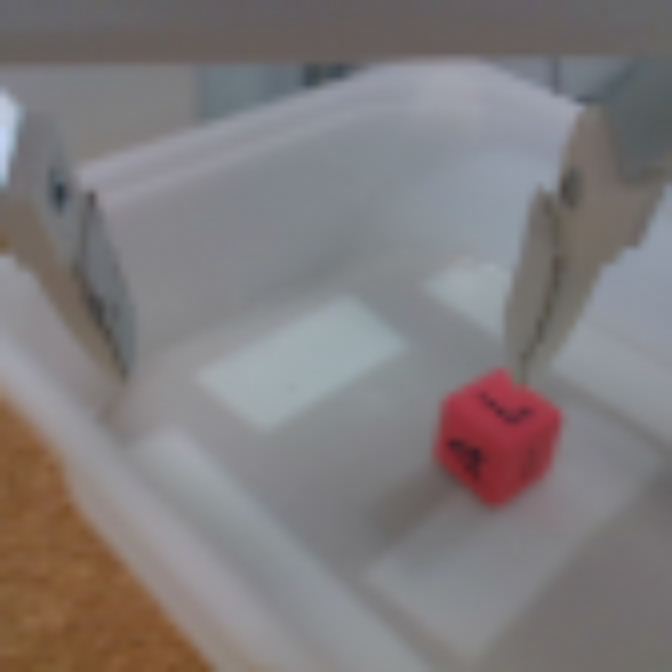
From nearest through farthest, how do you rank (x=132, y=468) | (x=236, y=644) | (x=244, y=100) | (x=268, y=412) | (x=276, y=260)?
(x=236, y=644) < (x=132, y=468) < (x=268, y=412) < (x=276, y=260) < (x=244, y=100)

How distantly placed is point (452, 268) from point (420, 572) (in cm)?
19.7

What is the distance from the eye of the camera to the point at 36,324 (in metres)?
0.34

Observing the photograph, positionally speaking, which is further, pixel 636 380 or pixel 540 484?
pixel 636 380

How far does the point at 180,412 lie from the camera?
1.218ft

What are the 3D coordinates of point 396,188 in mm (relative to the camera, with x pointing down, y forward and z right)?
(-81, 458, 28)

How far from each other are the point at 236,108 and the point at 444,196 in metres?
0.64

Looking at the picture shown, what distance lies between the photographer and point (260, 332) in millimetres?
415

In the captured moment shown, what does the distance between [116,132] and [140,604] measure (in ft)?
0.78

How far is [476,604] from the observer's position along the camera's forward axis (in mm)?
303

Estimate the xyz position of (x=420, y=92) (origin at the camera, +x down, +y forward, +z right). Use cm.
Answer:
(-12.9, 44.4, 4.0)

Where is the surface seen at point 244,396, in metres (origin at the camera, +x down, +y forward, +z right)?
(0.027, 0.380, -0.045)

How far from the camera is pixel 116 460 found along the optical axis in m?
0.23

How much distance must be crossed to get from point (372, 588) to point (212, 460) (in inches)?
3.46

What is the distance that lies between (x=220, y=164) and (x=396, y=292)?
0.12 m

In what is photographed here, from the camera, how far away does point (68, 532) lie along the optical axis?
1.102 ft

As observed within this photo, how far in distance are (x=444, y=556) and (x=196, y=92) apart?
273 millimetres

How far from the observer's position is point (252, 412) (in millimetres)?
372

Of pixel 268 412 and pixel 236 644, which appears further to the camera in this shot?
pixel 268 412

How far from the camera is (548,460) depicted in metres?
0.34

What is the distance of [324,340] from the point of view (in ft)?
1.35

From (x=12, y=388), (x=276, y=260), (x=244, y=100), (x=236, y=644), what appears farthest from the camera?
(x=244, y=100)

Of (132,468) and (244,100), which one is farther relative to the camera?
(244,100)
